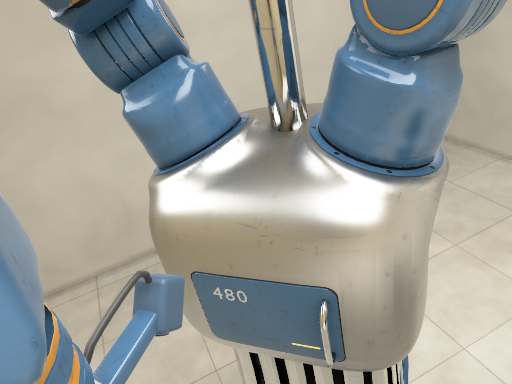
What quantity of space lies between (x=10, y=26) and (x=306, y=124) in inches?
62.97

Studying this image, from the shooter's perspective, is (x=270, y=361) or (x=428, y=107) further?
(x=270, y=361)

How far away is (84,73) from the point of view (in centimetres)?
170.1

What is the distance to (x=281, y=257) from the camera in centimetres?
40.8

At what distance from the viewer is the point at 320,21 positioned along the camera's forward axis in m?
2.06

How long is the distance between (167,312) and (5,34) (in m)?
1.80

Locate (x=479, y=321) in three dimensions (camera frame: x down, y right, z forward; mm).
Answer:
(478, 824, 1417)

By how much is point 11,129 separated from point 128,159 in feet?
1.67

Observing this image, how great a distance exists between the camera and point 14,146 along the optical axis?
1.70 metres

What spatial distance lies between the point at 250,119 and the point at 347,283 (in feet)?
0.81

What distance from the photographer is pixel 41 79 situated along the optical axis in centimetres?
164.5

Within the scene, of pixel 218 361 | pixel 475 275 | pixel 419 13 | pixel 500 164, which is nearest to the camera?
pixel 419 13

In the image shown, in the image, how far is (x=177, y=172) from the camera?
0.47m

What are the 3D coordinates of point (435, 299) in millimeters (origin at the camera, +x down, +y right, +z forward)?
(431, 719, 1538)

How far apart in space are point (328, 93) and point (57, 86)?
1.62 metres

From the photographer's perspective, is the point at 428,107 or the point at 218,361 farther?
the point at 218,361

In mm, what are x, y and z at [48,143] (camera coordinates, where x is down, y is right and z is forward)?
(-222, -948, 1754)

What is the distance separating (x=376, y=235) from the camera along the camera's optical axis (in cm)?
37.3

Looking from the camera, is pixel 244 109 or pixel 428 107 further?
pixel 244 109

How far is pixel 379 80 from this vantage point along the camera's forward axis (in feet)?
1.16

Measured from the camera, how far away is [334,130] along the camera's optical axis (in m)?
0.41

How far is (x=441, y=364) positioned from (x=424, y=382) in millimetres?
95

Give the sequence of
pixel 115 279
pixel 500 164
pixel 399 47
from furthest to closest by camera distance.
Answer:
1. pixel 500 164
2. pixel 115 279
3. pixel 399 47
